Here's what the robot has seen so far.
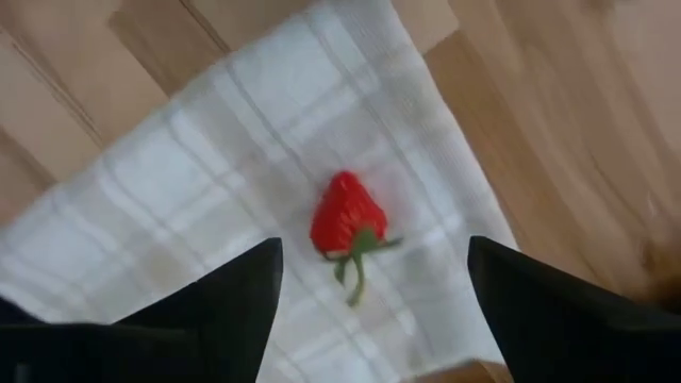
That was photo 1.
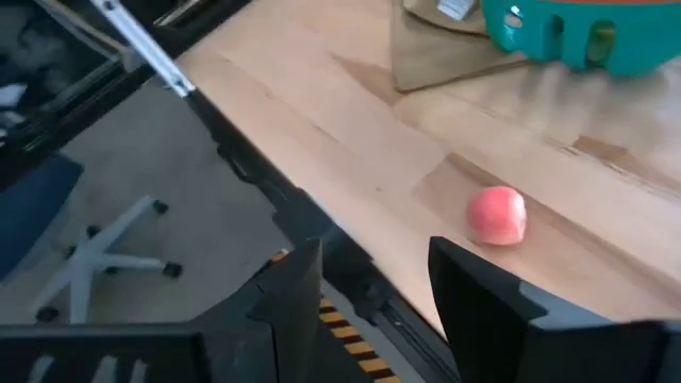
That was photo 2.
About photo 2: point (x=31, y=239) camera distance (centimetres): 101
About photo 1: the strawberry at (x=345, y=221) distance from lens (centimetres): 14
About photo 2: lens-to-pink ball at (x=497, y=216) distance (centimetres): 18
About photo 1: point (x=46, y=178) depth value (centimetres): 19
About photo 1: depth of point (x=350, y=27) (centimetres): 13
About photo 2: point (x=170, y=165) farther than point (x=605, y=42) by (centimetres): 159
